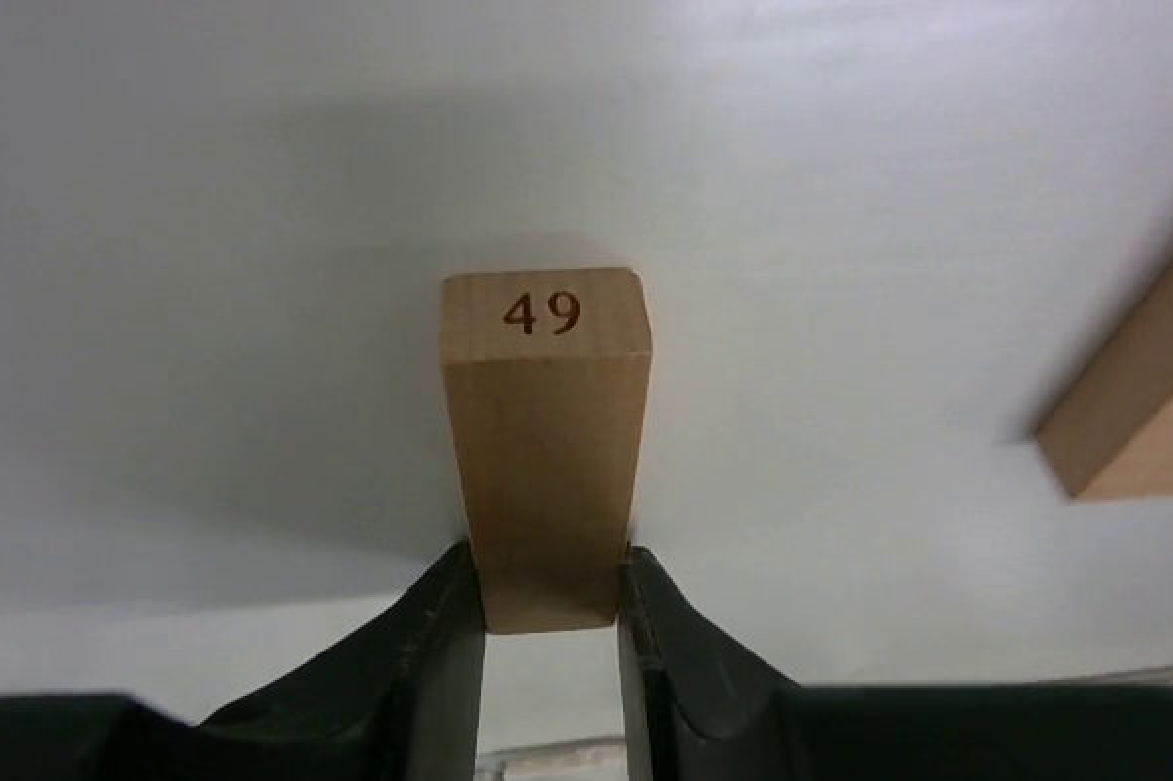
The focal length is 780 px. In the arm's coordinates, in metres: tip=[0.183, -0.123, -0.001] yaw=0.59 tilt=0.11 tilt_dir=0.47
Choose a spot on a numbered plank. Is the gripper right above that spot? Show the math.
Numbered plank: pixel (542, 348)
Where the gripper would land: (552, 556)
Offset right in the image ≈ 0.000 m
Offset up in the image ≈ 0.067 m
Image right, in the arm's axes = (cos(yaw), sin(yaw)) = (cos(0.59), sin(0.59)) = (0.831, 0.556)
Image up, in the arm's axes = (-sin(yaw), cos(yaw)) = (-0.556, 0.831)
Move = offset right × image right + offset up × image up = 0.000 × (0.831, 0.556) + 0.067 × (-0.556, 0.831) = (-0.037, 0.056) m
Goal = tip + move = (0.183, -0.123) + (-0.037, 0.056) = (0.146, -0.067) m
Distance to move = √((-0.037)² + 0.056²) = 0.067 m
Lined up (within 0.02 m)? 0.067 ≥ 0.02, so no
